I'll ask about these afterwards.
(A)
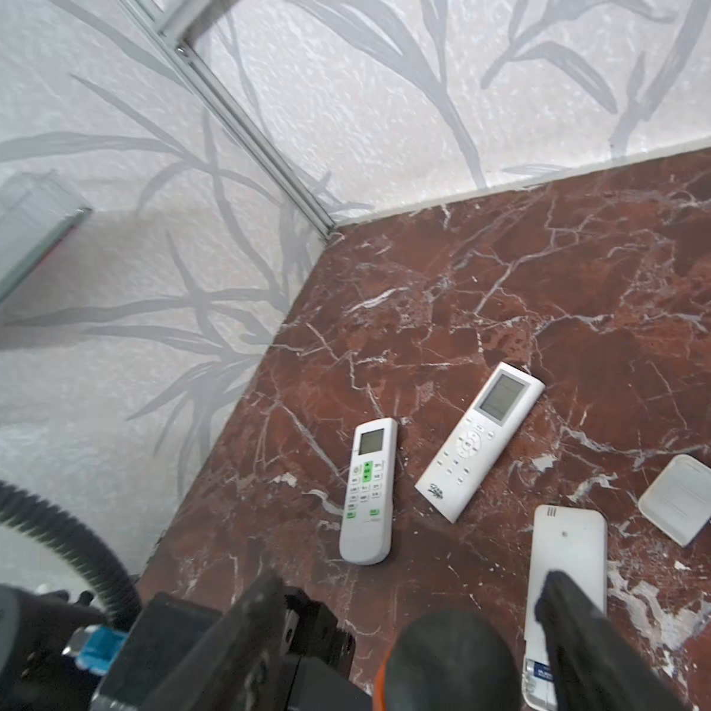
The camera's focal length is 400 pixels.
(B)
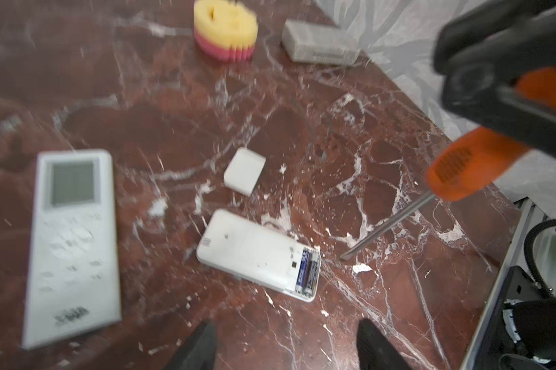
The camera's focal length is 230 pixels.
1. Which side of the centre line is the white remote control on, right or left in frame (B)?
Left
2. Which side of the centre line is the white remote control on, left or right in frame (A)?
Right
